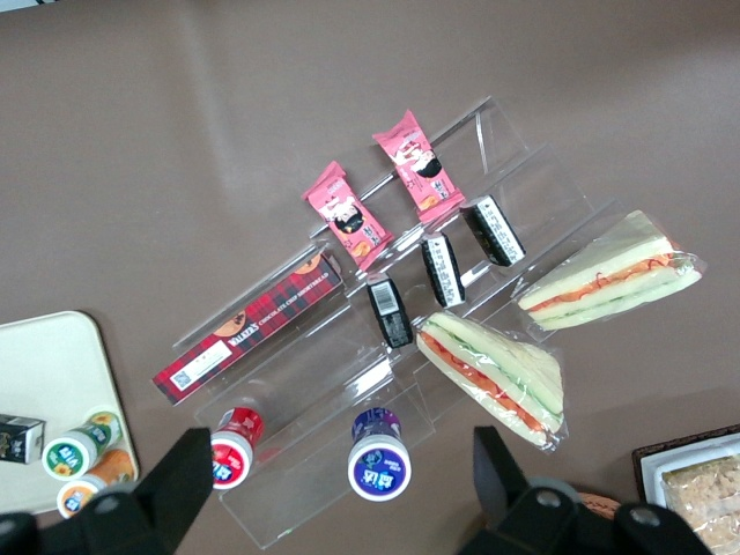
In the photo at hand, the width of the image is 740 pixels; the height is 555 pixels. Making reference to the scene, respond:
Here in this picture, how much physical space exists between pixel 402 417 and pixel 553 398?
28.4 cm

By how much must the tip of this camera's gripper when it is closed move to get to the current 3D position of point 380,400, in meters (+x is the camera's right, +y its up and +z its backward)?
(0.018, -0.115, -0.457)

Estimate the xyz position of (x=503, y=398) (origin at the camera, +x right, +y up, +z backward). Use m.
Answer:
(0.112, -0.105, -0.388)

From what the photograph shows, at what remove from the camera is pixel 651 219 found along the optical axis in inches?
23.56

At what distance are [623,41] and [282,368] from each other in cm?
62.0

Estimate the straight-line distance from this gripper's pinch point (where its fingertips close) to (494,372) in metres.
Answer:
0.267

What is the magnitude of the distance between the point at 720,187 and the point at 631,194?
12.3cm

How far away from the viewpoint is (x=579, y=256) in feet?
1.409

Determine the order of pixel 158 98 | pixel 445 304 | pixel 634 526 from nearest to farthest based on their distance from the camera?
pixel 634 526 → pixel 445 304 → pixel 158 98

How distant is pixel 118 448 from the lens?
60.1 cm

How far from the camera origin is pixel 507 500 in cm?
10.4

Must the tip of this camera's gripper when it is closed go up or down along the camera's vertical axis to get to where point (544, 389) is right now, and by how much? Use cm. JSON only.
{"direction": "down", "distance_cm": 4.0}

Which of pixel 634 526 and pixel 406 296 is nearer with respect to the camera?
pixel 634 526

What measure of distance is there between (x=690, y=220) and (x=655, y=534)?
65.1cm

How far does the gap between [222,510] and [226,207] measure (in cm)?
42.8

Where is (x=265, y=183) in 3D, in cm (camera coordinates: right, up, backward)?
(-14.2, 12.3, -57.8)

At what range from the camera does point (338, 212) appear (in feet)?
1.697

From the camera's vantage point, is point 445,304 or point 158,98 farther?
point 158,98

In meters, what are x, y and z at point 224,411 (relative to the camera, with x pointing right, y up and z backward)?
(-0.206, -0.183, -0.610)

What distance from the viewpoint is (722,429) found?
2.083ft

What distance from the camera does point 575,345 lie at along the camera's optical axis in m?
0.617

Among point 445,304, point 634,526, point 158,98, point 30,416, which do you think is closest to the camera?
point 634,526

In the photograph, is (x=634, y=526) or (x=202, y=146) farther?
(x=202, y=146)

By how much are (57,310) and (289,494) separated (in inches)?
15.90

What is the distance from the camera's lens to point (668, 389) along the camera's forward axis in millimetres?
627

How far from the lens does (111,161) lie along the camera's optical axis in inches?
22.44

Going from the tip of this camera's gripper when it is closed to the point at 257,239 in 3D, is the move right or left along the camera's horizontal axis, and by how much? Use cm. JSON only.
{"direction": "left", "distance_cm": 14.5}
